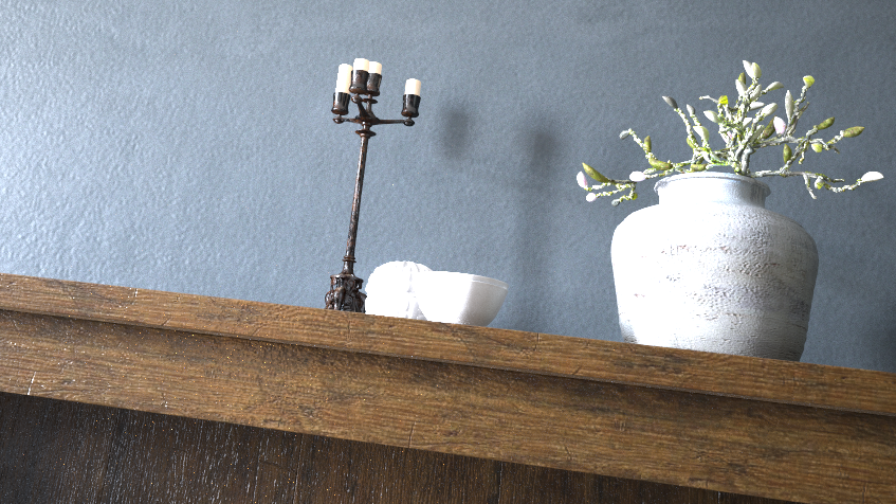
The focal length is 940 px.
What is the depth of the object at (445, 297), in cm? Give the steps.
Edges: (366, 285), (504, 301)
True span ≈ 18.0 cm
Span in pixels = sqrt((504 - 366)^2 + (301 - 285)^2) = 139 px
Depth = focal length * true span / span in pixels = 940 * 18.0 / 139 = 121.7 cm
